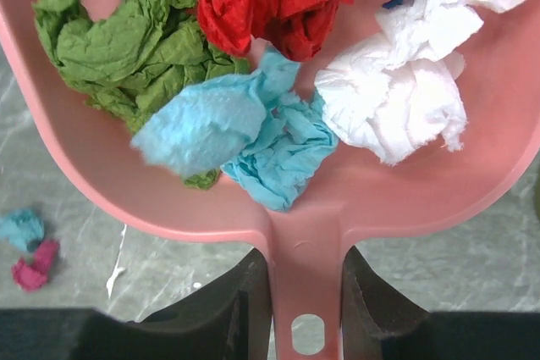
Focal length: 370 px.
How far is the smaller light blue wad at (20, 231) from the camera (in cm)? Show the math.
Actual size ≈ 4.1 cm
Edges: (14, 211), (26, 252)
Size in pixels = √((26 − 14)² + (252 − 211)²) = 43 px
Distance from the camera = focal length × actual size / size in pixels = 370 × 4.1 / 43 = 35.3 cm
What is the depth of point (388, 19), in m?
0.107
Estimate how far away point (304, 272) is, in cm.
12.5
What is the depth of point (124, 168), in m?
0.115
